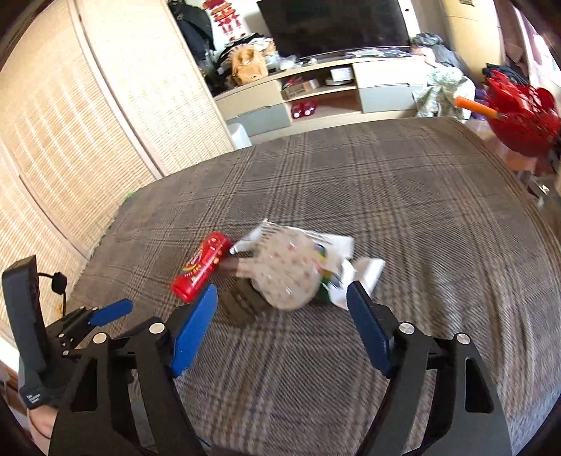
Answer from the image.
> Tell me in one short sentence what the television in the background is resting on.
The television is on a low cabinet with drawers.
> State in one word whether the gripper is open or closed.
Open
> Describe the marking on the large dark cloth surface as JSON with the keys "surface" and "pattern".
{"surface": "dark cloth", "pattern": "rows of small light spots"}
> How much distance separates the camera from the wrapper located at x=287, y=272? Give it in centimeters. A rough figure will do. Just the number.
18
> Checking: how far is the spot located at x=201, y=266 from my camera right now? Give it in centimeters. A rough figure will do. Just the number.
23
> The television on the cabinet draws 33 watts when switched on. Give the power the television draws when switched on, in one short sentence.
The television draws 33 watts when switched on.
